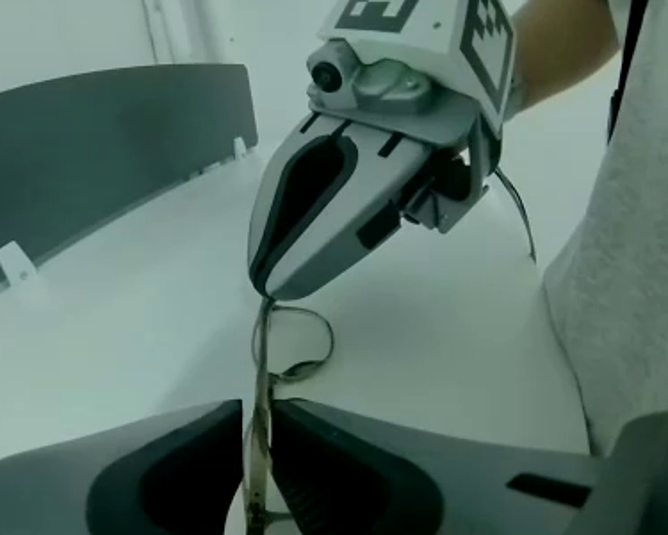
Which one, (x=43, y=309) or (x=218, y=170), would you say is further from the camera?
(x=218, y=170)

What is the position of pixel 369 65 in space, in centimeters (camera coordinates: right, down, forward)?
(2.4, -10.5, 12.6)

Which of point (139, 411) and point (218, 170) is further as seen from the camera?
point (218, 170)

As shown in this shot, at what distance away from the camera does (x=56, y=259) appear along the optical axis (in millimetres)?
266

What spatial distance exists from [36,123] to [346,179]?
44.2 centimetres

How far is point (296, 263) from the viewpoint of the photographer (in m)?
0.13

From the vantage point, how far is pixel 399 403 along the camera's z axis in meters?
0.14

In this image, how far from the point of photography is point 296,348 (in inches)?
6.75

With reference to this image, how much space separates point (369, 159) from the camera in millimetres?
129

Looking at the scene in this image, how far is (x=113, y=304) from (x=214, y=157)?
1.716 feet

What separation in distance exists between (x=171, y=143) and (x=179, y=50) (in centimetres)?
26.1

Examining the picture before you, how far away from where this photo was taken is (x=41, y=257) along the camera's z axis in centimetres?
25.0

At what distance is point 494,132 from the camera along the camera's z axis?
125 mm

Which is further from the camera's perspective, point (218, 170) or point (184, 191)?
point (218, 170)

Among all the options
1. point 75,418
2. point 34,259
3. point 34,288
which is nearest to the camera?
point 75,418

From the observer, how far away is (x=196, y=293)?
0.706ft

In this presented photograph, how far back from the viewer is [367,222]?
12.7cm

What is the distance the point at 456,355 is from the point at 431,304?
4.9cm

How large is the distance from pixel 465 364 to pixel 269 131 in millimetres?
1018

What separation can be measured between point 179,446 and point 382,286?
19.2 cm

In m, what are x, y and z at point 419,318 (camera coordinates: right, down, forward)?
(0.063, 0.036, 0.198)

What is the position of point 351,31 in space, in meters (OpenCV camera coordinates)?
(0.016, -0.119, 0.115)

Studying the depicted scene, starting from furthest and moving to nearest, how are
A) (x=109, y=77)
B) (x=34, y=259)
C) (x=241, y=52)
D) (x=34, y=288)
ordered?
(x=241, y=52)
(x=109, y=77)
(x=34, y=259)
(x=34, y=288)
